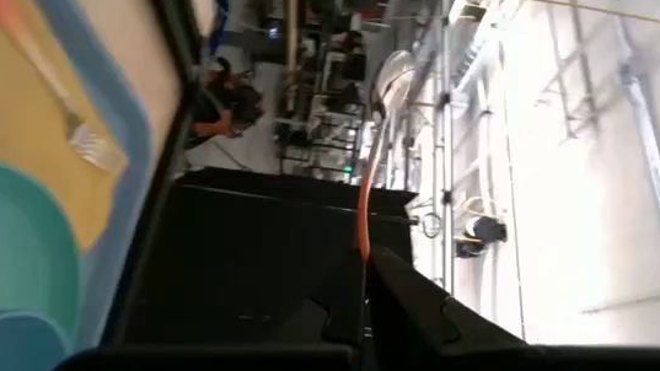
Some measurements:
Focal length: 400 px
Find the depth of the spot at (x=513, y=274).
Roughly 398.7 cm
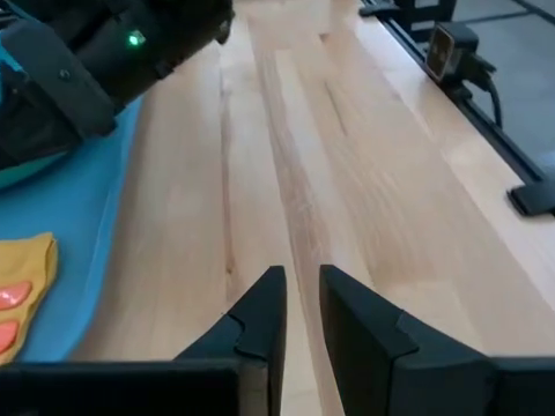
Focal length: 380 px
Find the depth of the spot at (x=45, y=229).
Roughly 29.3 cm
